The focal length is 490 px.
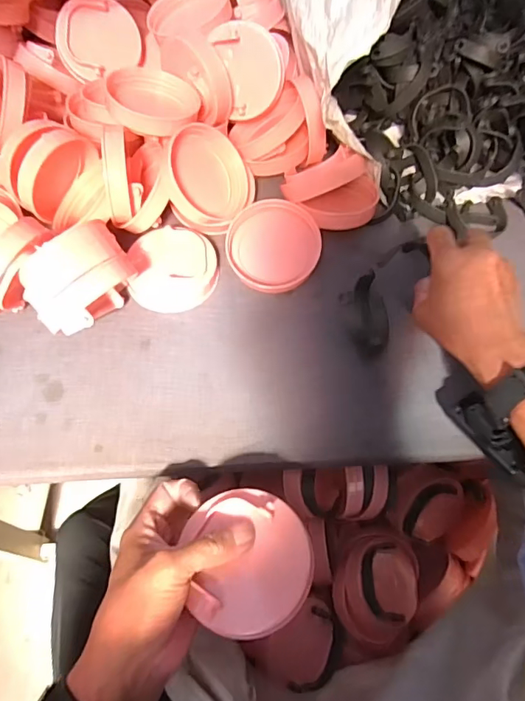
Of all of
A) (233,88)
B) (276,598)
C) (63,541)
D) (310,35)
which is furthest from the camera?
(63,541)

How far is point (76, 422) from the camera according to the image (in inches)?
17.31

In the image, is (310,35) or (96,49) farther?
(96,49)

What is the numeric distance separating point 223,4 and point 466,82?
12.12 inches

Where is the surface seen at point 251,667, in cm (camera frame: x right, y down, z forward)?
(-1.2, 32.9, 50.4)

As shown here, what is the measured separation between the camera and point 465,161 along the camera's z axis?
1.861ft

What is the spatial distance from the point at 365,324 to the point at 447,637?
0.314 metres

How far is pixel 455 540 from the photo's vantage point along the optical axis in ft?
2.033

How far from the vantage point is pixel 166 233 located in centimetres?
51.5

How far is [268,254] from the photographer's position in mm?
518

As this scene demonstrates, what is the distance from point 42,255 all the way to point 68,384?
12.1cm

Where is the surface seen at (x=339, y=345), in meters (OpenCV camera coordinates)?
(0.078, -0.005, 0.492)

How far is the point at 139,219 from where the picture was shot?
1.659 ft

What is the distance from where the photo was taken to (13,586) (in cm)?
103.2

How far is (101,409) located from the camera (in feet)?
1.468

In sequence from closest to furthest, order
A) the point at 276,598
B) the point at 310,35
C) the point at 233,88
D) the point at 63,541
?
the point at 276,598 → the point at 310,35 → the point at 233,88 → the point at 63,541

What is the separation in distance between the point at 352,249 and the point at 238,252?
128 millimetres

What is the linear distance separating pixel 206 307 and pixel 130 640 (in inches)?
11.97

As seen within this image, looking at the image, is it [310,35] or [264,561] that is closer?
[264,561]

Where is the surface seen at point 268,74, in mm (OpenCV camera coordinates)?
(6, -308, 543)

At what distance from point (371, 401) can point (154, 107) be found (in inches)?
15.75

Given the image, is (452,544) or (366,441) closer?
(366,441)

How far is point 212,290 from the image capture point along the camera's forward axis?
51.4 cm
